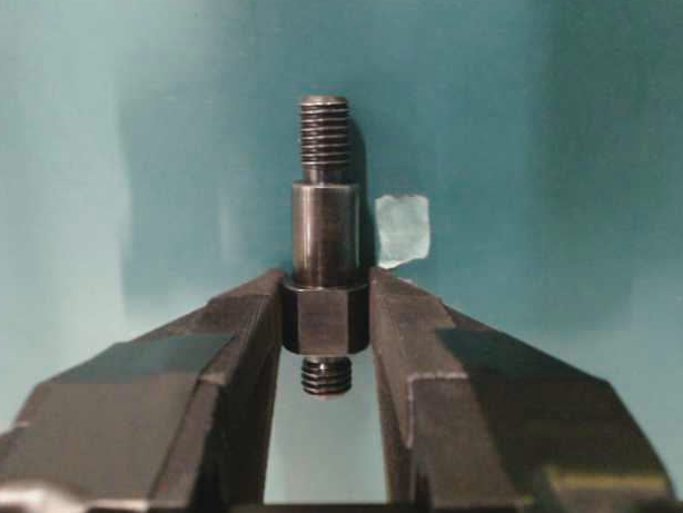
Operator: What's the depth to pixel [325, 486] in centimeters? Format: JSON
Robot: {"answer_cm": 17.5}
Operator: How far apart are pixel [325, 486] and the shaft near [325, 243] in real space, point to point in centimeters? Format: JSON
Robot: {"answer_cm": 6.2}
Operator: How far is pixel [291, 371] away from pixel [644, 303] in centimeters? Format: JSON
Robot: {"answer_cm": 8.2}
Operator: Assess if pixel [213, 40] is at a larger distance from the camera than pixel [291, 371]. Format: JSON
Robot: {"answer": false}
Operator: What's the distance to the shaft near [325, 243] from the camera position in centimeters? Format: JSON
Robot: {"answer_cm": 15.5}
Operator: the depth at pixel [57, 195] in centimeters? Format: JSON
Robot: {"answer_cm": 15.7}
